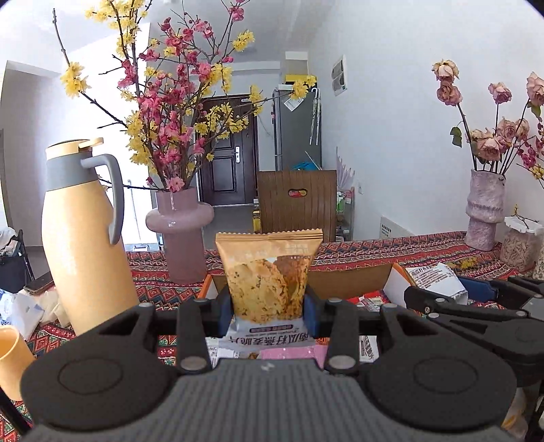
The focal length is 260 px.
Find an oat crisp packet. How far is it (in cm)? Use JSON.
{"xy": [267, 267], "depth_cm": 12.8}
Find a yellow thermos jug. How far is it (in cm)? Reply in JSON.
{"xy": [85, 255], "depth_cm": 28.0}
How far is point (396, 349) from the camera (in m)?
0.060
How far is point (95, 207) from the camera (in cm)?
29.3
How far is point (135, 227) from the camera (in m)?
2.699
